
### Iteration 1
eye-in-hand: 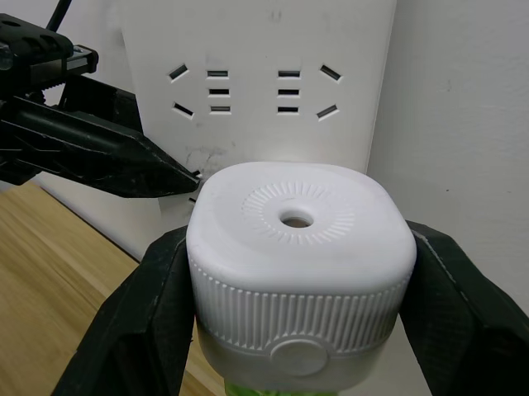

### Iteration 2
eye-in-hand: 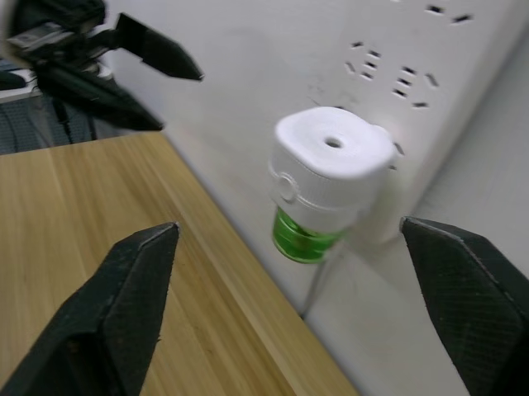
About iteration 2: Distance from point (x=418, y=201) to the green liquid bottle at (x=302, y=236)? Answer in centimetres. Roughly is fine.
7 cm
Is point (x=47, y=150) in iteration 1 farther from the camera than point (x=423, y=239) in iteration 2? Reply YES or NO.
YES
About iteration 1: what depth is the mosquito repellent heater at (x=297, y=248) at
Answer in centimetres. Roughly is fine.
7 cm
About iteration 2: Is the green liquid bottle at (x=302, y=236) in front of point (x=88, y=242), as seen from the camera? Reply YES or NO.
YES
